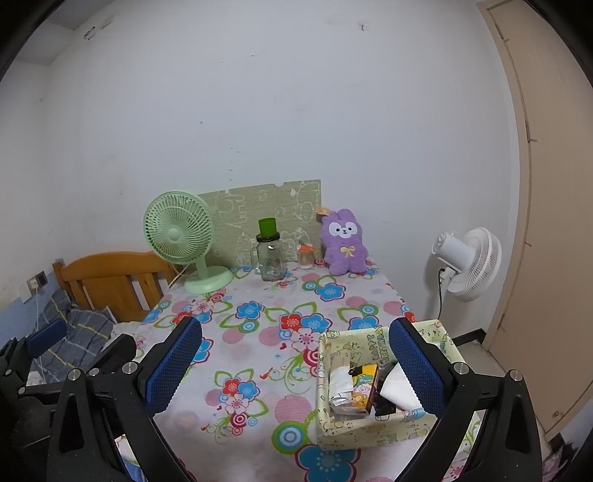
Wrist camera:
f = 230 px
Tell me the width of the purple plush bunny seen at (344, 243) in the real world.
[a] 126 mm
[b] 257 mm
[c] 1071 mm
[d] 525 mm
[a] 126 mm
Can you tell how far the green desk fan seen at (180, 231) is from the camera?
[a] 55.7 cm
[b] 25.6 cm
[a] 55.7 cm
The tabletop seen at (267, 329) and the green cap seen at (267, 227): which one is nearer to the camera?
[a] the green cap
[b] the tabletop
[b] the tabletop
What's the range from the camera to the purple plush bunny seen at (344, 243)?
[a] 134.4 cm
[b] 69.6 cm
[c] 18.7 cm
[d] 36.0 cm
[b] 69.6 cm
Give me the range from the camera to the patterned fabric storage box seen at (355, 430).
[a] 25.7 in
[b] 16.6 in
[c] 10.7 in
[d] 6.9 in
[d] 6.9 in
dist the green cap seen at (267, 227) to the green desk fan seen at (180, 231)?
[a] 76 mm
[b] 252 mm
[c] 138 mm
[b] 252 mm
